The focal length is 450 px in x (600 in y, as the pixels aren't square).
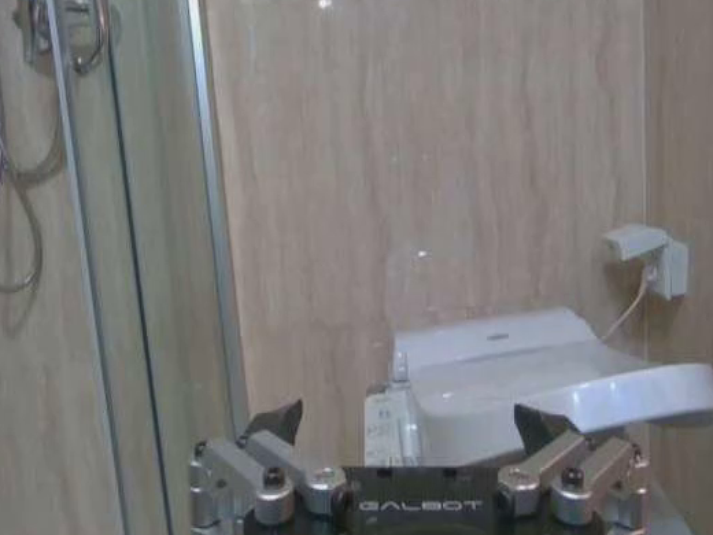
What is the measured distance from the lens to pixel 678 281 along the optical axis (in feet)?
3.108

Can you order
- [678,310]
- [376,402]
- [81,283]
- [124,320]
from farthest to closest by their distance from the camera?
[81,283]
[678,310]
[376,402]
[124,320]

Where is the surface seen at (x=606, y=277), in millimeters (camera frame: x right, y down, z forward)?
(645, 20, 1096)

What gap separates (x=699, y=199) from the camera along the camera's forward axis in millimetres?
898

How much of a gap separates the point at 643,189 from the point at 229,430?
112.9cm

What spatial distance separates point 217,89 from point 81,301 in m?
0.494

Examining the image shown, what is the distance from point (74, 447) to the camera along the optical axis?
45.07 inches

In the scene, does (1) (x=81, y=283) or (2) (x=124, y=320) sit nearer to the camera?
(2) (x=124, y=320)

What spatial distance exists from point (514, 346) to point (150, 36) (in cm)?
95.0

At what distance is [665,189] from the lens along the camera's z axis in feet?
3.280

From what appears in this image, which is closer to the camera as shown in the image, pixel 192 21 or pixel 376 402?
pixel 376 402

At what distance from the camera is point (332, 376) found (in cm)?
112.3

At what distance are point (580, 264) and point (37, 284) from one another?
1.329 metres

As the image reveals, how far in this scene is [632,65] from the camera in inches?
41.50

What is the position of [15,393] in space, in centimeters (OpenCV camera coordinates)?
(-82.2, 22.9, 114.0)

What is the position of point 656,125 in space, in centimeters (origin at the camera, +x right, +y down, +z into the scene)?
(72.4, -25.8, 101.9)

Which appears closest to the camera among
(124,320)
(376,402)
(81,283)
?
(124,320)

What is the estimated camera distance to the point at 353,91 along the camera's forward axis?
1071 millimetres

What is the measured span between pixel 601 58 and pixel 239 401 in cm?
109.7

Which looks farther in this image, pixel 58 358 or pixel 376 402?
pixel 58 358

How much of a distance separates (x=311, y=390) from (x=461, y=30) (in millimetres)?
752

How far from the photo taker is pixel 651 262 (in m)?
0.977

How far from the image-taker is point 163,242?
106.6cm
